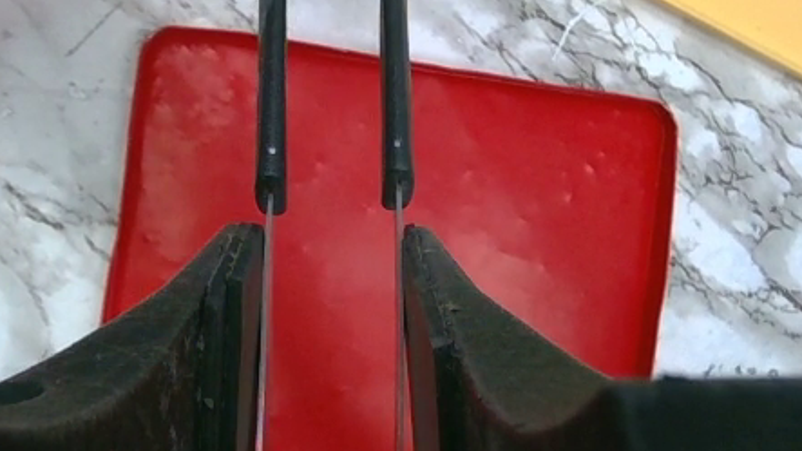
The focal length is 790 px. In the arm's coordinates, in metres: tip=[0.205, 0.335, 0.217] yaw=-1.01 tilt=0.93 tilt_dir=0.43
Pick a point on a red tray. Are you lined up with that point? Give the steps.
Red tray: pixel (545, 163)
Going straight down, the gripper lands at: (278, 205)
Gap right in the picture: about 0.124 m
Gap up in the picture: about 0.018 m
Picture right, in the arm's axes = (cos(yaw), sin(yaw)) = (cos(-1.01), sin(-1.01)) = (0.532, -0.847)
Picture up, in the arm's axes = (-sin(yaw), cos(yaw)) = (0.847, 0.532)
Move = gap right * picture right + gap up * picture up = 0.124 * (0.532, -0.847) + 0.018 * (0.847, 0.532) = (0.081, -0.095) m
Goal = tip + move = (0.205, 0.335) + (0.081, -0.095) = (0.286, 0.240) m
Distance to move = sqrt(0.081^2 + (-0.095)^2) = 0.125 m
Lined up (within 0.02 m)? 0.125 >= 0.02, so no
